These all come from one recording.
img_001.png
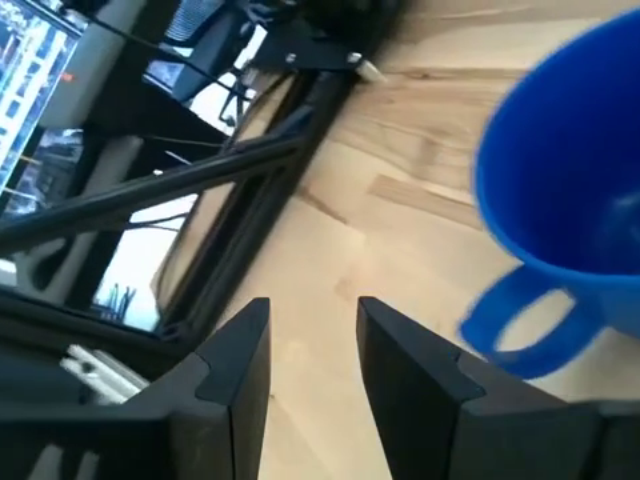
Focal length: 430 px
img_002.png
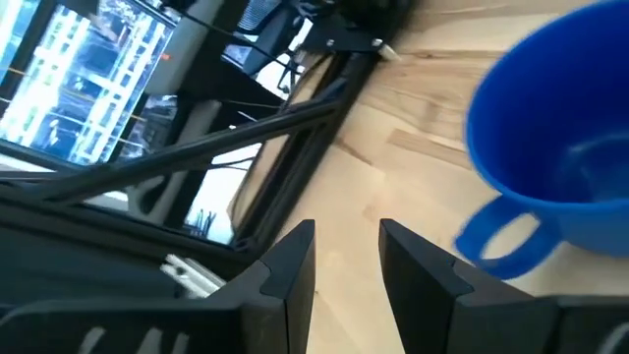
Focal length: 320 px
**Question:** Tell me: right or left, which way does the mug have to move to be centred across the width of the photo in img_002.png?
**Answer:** Left.

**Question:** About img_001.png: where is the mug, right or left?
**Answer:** Right.

